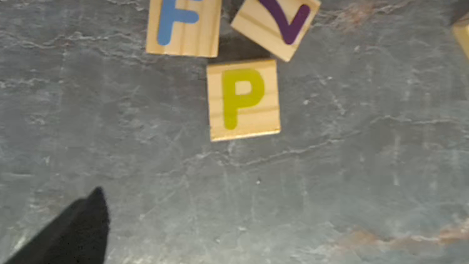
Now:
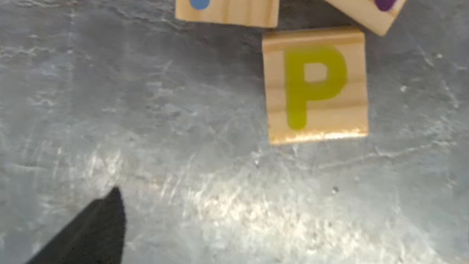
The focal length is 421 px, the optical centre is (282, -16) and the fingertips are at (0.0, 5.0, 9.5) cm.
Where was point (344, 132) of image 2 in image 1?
[264, 131]
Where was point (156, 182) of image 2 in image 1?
[123, 182]
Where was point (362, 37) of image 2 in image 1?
[274, 62]
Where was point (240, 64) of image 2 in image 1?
[189, 87]
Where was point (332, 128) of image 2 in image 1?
[256, 128]
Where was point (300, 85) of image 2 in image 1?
[233, 97]
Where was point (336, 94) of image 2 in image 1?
[258, 102]
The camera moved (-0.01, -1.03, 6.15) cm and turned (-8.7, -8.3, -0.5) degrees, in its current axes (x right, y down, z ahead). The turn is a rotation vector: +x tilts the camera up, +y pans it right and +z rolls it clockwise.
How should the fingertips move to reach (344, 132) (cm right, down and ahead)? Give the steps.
In image 1: (264, 131)
Lens distortion: small
Without the rotation = (264, 131) rotated by (8.7, 8.3, 0.5) degrees = (324, 63)
Disparity in y = 63 - 132 = -69 px
Pixels from centre = 63 - (-16) = 79 px
Depth = (focal length * move down - pixels from centre * move ahead) / disparity = (421 * (-1.03) - 79 * 6.15) / (-69) = (-433.63 - 485.85) / (-69) = -919.48 / (-69) = 13.3 cm
Right of the camera ≈ 1.9 cm
Down from the camera ≈ 4.4 cm
From the fingertips = (right, down, depth) - fingertips = (1.9, 4.4, 13.3) - (0.0, 5.0, 9.5) = (1.9, -0.6, 3.8) cm
Is that point where the fingertips would close? no
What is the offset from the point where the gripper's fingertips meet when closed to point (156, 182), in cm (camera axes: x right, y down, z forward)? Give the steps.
In image 1: (123, 182)
Lens distortion: small
Without the rotation = (123, 182) rotated by (8.7, 8.3, 0.5) degrees = (195, 101)
Disparity in y = 101 - 182 = -81 px
Pixels from centre = 101 - (-16) = 117 px
Depth = (focal length * move down - pixels from centre * move ahead) / disparity = (421 * (-1.03) - 117 * 6.15) / (-81) = (-433.63 - 719.55) / (-81) = -1153.18 / (-81) = 14.2 cm
Right of the camera ≈ -4.3 cm
Down from the camera ≈ 6.3 cm
From the fingertips = (right, down, depth) - fingertips = (-4.3, 6.3, 14.2) - (0.0, 5.0, 9.5) = (-4.3, 1.3, 4.7) cm
Is that point where the fingertips would close? no
